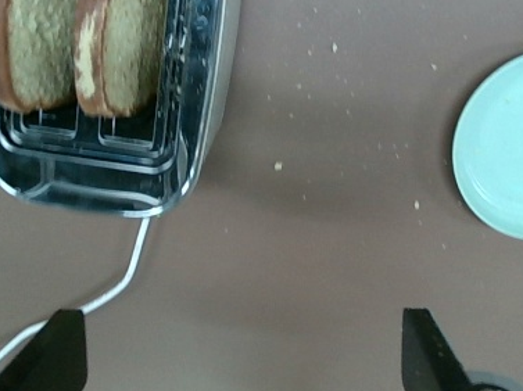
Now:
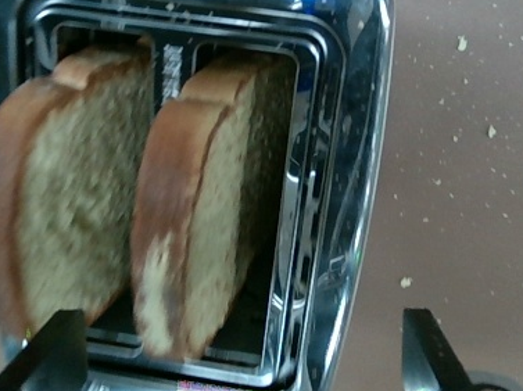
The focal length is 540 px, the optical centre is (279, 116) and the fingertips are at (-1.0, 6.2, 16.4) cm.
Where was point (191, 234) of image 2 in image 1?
[107, 16]
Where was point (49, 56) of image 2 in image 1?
out of view
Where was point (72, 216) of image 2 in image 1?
[36, 26]
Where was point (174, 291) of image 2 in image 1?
[96, 47]
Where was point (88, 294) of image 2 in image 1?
[42, 86]
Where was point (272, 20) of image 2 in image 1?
out of view
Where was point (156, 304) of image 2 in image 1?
[86, 56]
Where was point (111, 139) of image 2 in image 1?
out of view
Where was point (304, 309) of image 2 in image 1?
[179, 101]
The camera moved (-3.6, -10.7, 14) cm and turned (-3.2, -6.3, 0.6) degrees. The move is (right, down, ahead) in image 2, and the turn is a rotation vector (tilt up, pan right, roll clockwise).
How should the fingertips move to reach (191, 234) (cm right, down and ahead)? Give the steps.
Match in image 1: (107, 16)
Lens distortion: small
Corrected for the turn = (107, 16) rotated by (3.2, 6.3, -0.6) degrees = (168, -11)
Disparity in y = -11 − 234 = -245 px
Pixels from centre = -11 − 116 = -127 px
Depth = (focal length × move down − pixels from centre × move ahead) ÷ disparity = (540 × (-10.7) − (-127) × 14) ÷ (-245) = (-5778 − (-1778)) ÷ (-245) = -4000 ÷ (-245) = 16.3 cm
Right of the camera = (x − centre x) × depth ÷ focal length = (191 − 279) × 16.3 ÷ 540 = -2.7 cm
Down from the camera = (y − centre y) × depth ÷ focal length = (234 − 116) × 16.3 ÷ 540 = 3.6 cm
From the fingertips = (right, down, depth) − fingertips = (-2.7, 3.6, 16.3) − (-1.0, 6.2, 16.4) = (-1.7, -2.6, -0.1) cm
Would the fingertips close on that exact spot? no
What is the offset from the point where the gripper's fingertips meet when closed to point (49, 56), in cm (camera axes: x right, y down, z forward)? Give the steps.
Match in image 1: out of view, so can't triangulate
Depth ≈ 19.4 cm
Right of the camera = (x − centre x) × depth ÷ focal length = (49 − 279) × 19.4 ÷ 540 = -8.3 cm
Down from the camera = (y − centre y) × depth ÷ focal length = (56 − 116) × 19.4 ÷ 540 = -2.2 cm
From the fingertips = (right, down, depth) − fingertips = (-8.3, -2.2, 19.4) − (-1.0, 6.2, 16.4) = (-7.3, -8.4, 3.0) cm
Would the fingertips close on that exact spot? no
